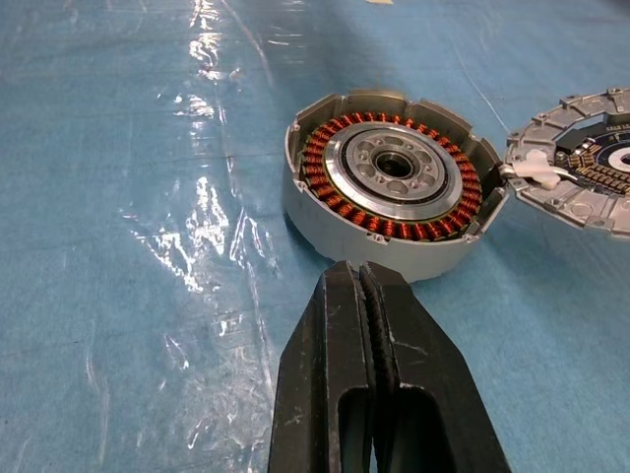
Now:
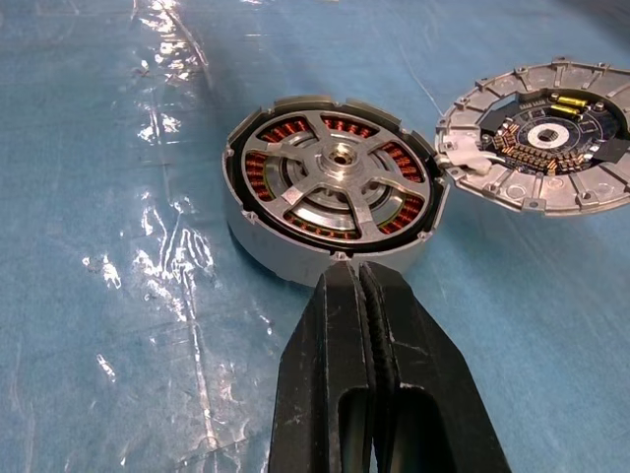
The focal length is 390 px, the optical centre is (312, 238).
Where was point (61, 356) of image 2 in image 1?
[132, 335]
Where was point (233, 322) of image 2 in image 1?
[296, 314]
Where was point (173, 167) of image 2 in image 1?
[236, 159]
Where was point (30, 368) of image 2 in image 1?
[104, 344]
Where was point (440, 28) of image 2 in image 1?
[497, 33]
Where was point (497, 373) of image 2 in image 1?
[563, 385]
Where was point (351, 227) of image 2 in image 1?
moved
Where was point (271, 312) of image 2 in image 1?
hidden
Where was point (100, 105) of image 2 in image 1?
[166, 98]
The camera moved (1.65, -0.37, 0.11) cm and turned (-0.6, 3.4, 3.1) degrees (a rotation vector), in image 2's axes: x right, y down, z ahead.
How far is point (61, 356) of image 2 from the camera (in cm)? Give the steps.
Match in image 1: (132, 335)
Lens distortion: small
Without the rotation = (132, 335) rotated by (0.6, -3.4, -3.1) degrees = (109, 344)
Disparity in x = 109 - 61 = 48 px
Pixels from centre = 109 - 312 = -203 px
Depth = (focal length * move right - pixels from centre * move ahead) / disparity = (390 * 1.65 - (-203) * 0.11) / 48 = (643.5 - (-22.33)) / 48 = 665.83 / 48 = 13.9 cm
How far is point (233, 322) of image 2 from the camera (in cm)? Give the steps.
Match in image 1: (296, 314)
Lens distortion: small
Without the rotation = (296, 314) rotated by (0.6, -3.4, -3.1) degrees = (277, 311)
Disparity in x = 277 - 233 = 44 px
Pixels from centre = 277 - 312 = -35 px
Depth = (focal length * move right - pixels from centre * move ahead) / disparity = (390 * 1.65 - (-35) * 0.11) / 44 = (643.5 - (-3.85)) / 44 = 647.35 / 44 = 14.7 cm
